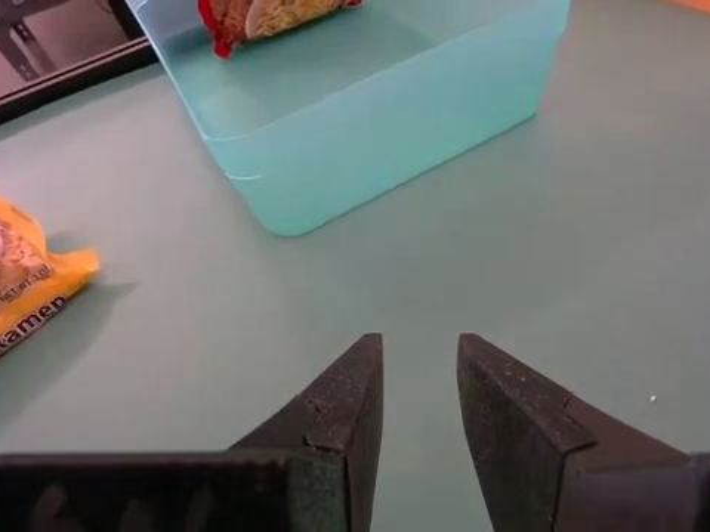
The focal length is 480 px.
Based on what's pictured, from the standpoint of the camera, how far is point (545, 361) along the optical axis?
6.78 inches

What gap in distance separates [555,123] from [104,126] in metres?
0.298

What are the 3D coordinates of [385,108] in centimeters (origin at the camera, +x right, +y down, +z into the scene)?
(1.3, -6.7, 20.3)

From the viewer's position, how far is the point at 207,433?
18.3 centimetres

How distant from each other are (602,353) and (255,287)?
0.148 metres

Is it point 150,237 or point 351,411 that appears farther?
point 150,237

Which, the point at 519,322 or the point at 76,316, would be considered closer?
the point at 519,322

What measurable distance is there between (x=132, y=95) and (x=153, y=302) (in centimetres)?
20.8

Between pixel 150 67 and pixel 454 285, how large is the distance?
323 millimetres

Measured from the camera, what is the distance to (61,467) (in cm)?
3.6

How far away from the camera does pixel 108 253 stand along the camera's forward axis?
26.0cm

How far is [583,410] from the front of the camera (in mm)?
68

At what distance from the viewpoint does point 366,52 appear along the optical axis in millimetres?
338

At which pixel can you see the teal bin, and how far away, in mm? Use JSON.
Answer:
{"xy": [373, 120], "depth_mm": 205}

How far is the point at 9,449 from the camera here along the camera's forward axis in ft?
0.647

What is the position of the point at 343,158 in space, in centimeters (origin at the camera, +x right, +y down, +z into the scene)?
(-0.5, -4.7, 21.2)

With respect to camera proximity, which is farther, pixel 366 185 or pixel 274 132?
pixel 366 185

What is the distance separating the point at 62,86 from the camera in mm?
373
